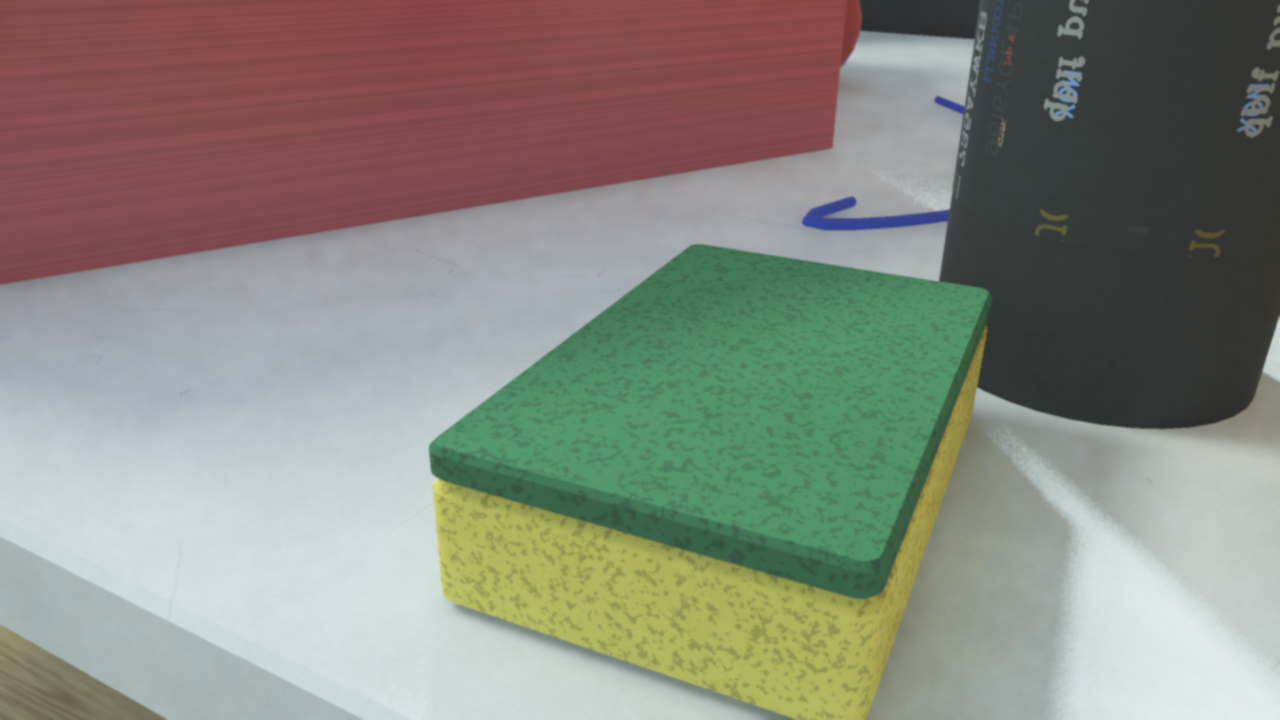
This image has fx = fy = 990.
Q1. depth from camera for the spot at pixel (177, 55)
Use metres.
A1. That's 0.289 m.

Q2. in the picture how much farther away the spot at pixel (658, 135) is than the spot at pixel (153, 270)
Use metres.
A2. 0.094 m behind.

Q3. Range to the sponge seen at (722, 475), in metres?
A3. That's 0.141 m.

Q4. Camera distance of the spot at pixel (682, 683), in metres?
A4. Estimated at 0.146 m.

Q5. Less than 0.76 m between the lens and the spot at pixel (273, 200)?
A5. yes

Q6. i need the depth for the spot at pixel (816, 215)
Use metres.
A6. The camera is 0.349 m from the spot at pixel (816, 215).

